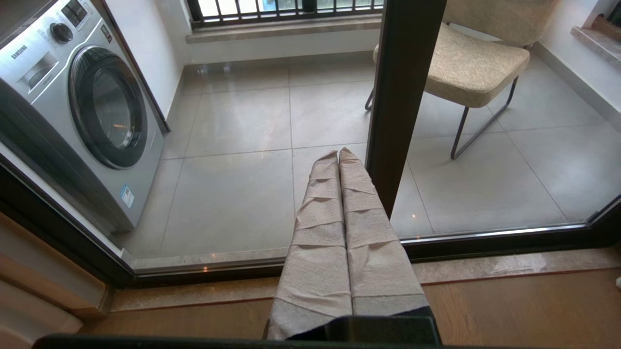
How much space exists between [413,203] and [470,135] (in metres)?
0.473

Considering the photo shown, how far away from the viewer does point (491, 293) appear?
1063 millimetres

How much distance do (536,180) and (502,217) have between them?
0.258m

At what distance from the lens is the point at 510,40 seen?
1.289 metres

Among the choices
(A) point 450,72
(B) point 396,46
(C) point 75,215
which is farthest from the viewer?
(A) point 450,72

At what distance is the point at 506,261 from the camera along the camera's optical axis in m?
1.119

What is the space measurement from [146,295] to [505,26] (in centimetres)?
175.0

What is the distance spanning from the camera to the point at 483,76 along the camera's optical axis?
1.165 metres

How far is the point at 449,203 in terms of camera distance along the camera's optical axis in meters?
1.235

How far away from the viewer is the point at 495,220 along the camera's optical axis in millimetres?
1180

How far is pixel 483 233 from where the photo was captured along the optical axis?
1102 millimetres

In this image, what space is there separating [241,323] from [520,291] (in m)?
0.936

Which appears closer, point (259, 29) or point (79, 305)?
point (79, 305)

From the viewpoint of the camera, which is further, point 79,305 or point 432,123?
point 432,123

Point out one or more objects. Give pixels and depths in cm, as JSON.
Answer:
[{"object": "wooden floor", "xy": [509, 305], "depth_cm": 103.9}]

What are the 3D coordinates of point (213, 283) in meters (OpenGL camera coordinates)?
(-0.372, -0.353, -1.155)

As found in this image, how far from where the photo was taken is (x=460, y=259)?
113.1 centimetres

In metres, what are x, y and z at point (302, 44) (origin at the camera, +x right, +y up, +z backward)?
(-0.063, 0.712, -1.561)
